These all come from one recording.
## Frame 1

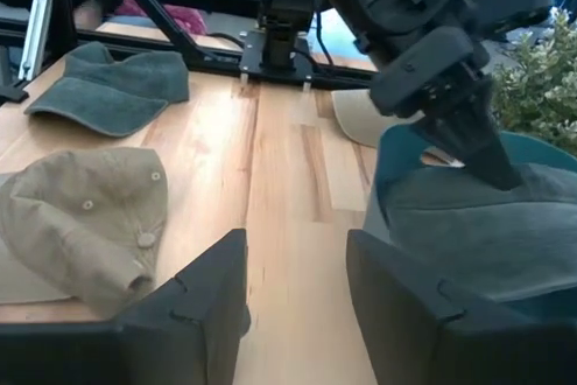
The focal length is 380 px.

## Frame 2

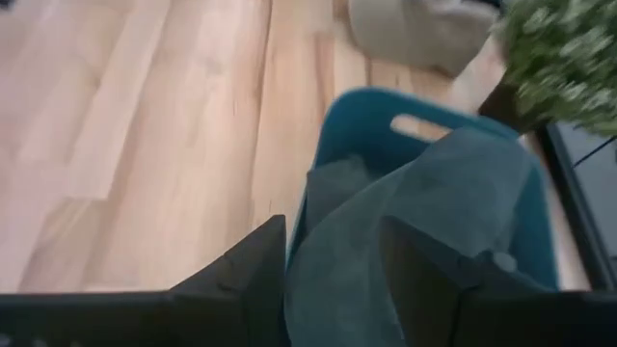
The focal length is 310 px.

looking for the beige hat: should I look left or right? right
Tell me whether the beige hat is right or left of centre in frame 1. left
